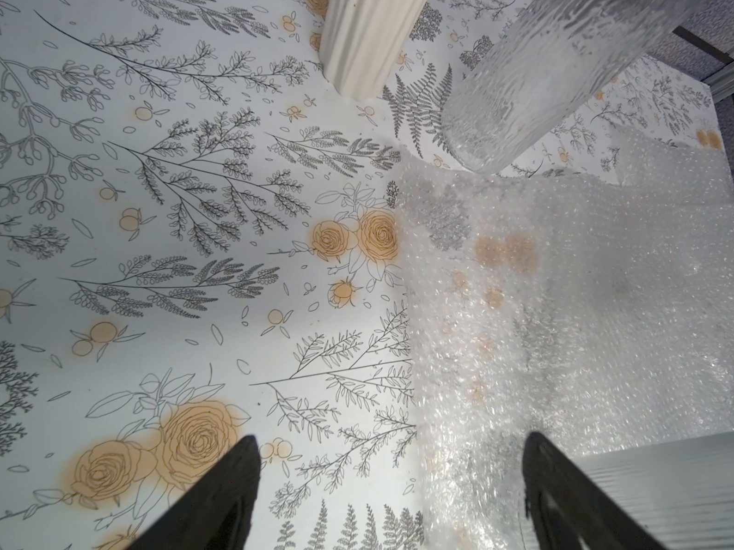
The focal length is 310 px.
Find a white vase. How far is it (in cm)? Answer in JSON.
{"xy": [369, 23], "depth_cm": 19.8}
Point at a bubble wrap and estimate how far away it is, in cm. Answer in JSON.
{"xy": [597, 300], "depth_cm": 32.8}
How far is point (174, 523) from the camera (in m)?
0.064
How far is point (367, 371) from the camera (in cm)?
22.3
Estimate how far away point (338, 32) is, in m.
0.215
